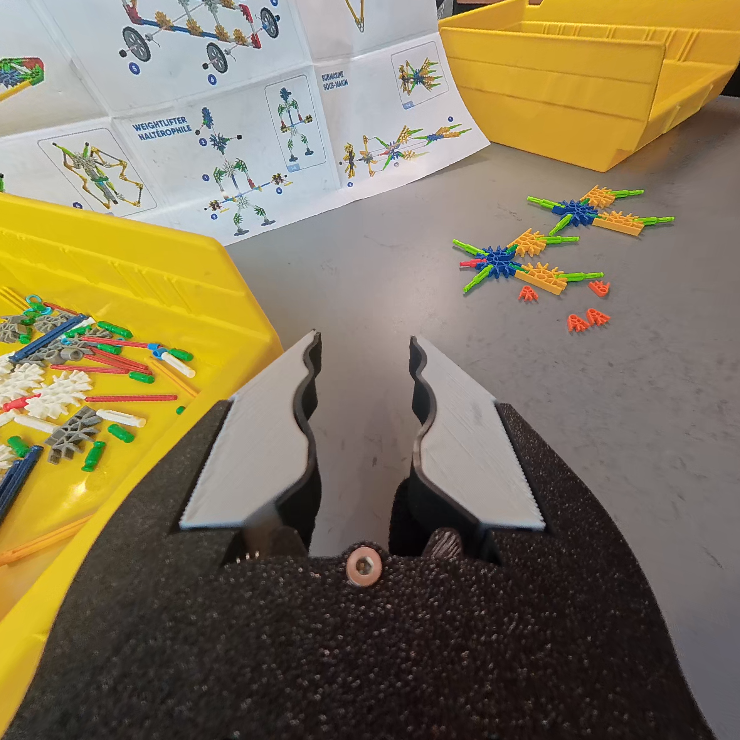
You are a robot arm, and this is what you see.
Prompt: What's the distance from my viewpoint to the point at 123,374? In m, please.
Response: 0.227

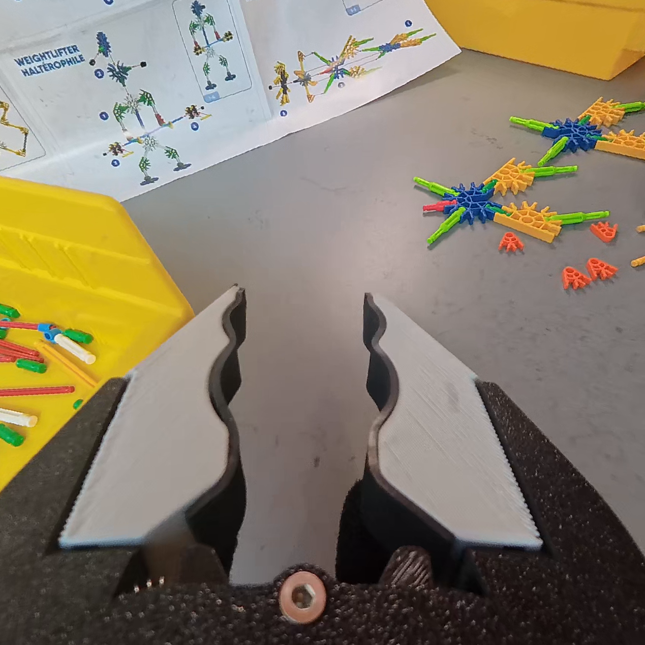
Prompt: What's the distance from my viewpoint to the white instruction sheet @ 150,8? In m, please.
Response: 0.314

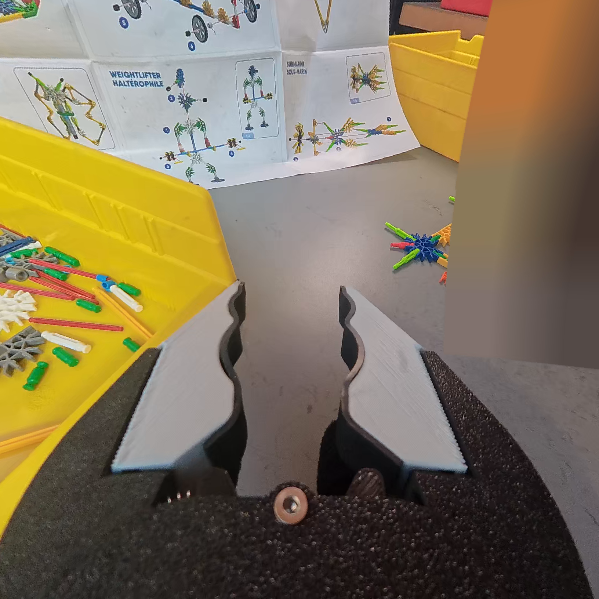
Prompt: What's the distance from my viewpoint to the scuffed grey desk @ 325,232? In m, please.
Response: 0.305

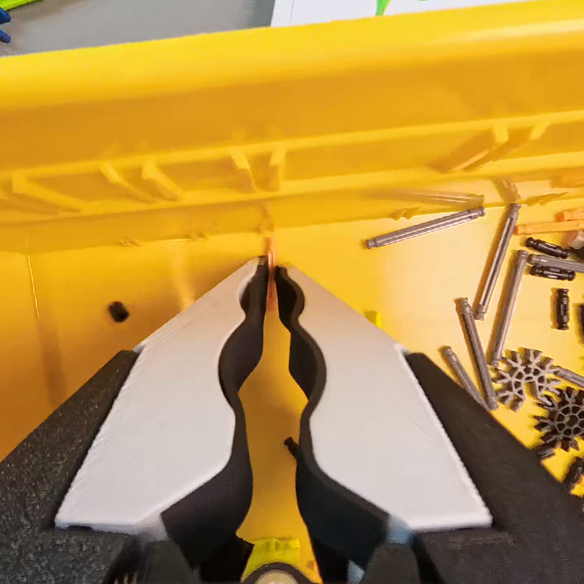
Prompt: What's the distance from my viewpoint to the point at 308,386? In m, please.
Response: 0.105

